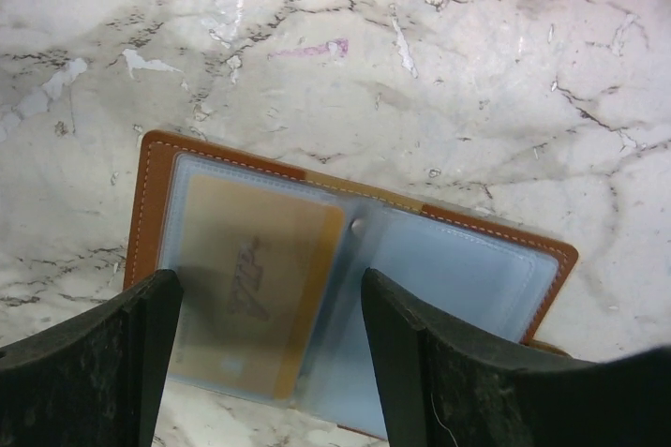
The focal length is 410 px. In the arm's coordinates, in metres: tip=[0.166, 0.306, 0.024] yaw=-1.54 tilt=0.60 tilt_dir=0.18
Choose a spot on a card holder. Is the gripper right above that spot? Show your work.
Card holder: pixel (268, 231)
Where the gripper would land: (272, 269)
Offset right in the image ≈ -0.001 m
Offset up in the image ≈ 0.016 m
Image right, in the arm's axes = (cos(yaw), sin(yaw)) = (cos(-1.54), sin(-1.54)) = (0.031, -1.000)
Image up, in the arm's axes = (-sin(yaw), cos(yaw)) = (1.000, 0.031)
Move = offset right × image right + offset up × image up = -0.001 × (0.031, -1.000) + 0.016 × (1.000, 0.031) = (0.016, 0.001) m
Target = tip + move = (0.166, 0.306) + (0.016, 0.001) = (0.182, 0.307) m
Length of the move = √(0.016² + 0.001²) = 0.016 m
Lined up (within 0.02 m)? 0.016 < 0.02, so yes
